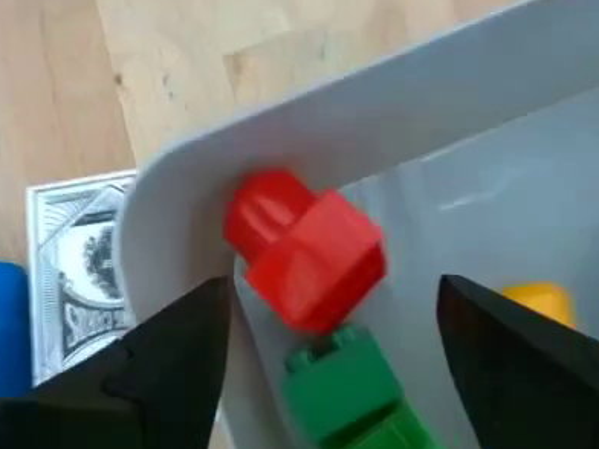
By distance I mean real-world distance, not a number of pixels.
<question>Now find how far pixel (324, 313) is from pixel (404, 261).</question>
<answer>6.2 cm</answer>
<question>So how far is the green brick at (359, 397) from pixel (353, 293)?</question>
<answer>3.1 cm</answer>
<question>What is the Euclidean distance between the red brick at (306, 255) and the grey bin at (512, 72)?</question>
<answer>8.0 cm</answer>
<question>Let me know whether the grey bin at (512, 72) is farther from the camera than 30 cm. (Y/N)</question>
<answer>N</answer>
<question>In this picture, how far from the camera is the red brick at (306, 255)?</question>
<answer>11.8 cm</answer>
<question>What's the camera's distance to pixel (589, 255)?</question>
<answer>17.1 cm</answer>
